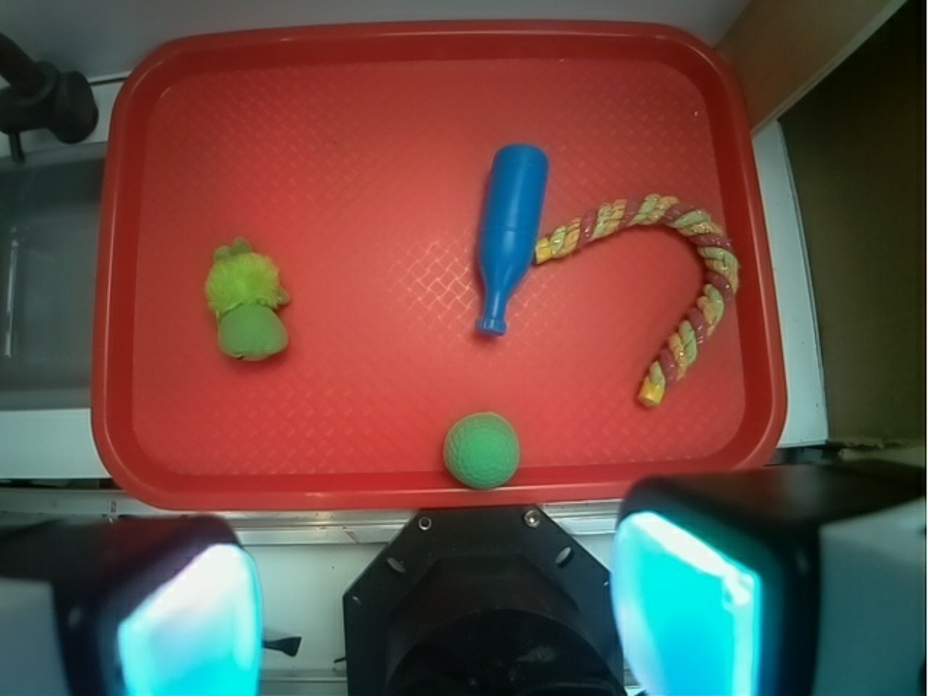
The bottle — real length? Measure in millimeters. Just the number.
110
What's the grasp width for the bottle? Measure in millimeters. Just the number.
32
